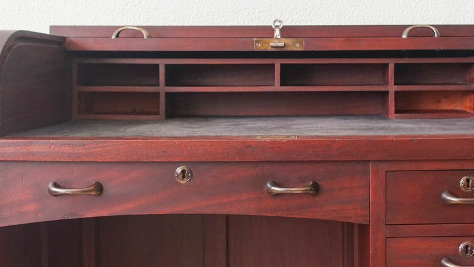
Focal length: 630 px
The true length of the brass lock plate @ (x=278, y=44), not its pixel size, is 0.10 m.
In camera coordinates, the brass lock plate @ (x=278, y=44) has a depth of 1.32 m.
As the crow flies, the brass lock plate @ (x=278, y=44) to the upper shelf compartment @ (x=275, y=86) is 0.09 m.
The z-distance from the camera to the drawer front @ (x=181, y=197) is 1.08 m.
